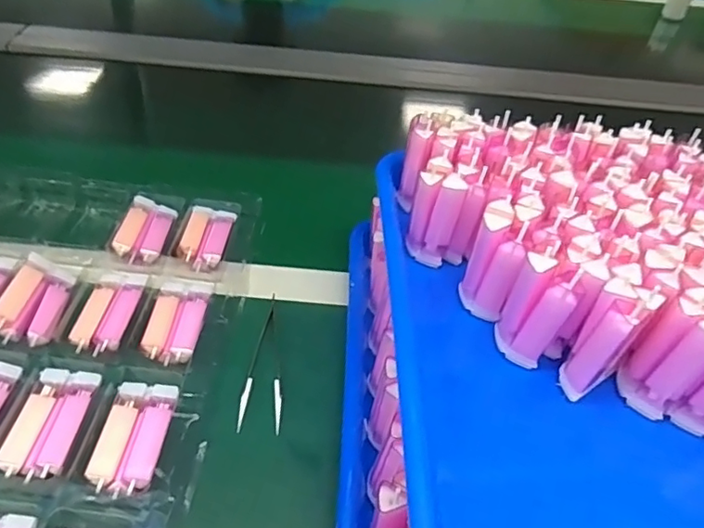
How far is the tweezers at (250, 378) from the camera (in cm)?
41.9
